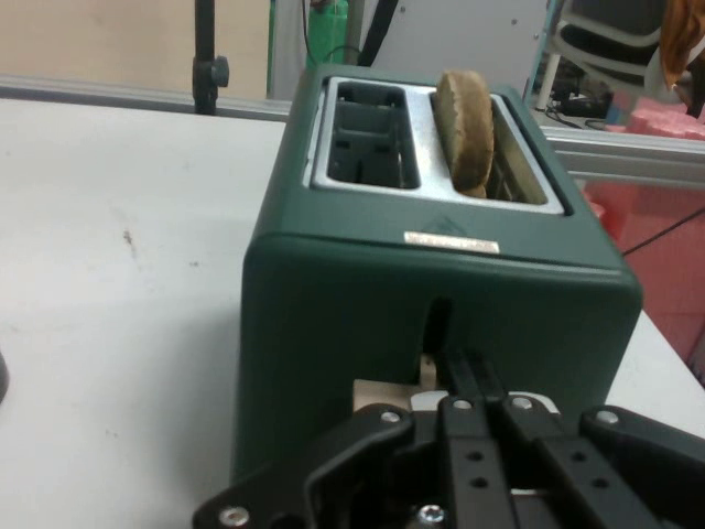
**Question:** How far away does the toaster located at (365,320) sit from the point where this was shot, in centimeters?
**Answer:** Somewhere near 18.6 cm.

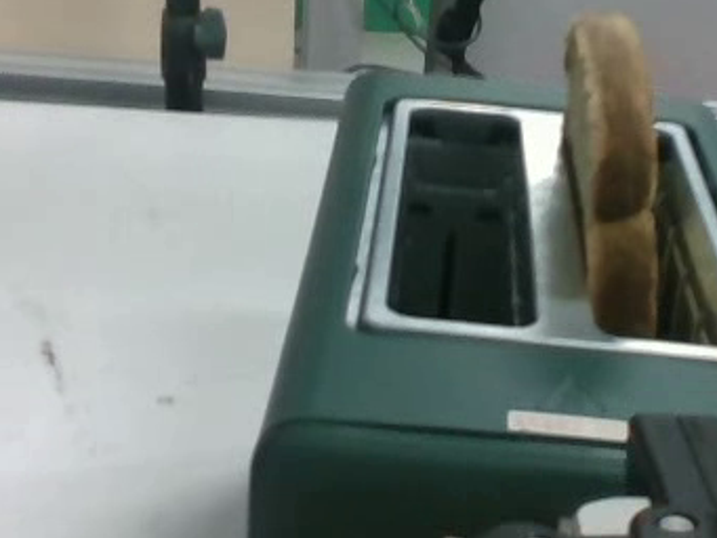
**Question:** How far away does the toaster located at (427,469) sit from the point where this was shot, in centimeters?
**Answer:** Somewhere near 22.6 cm.

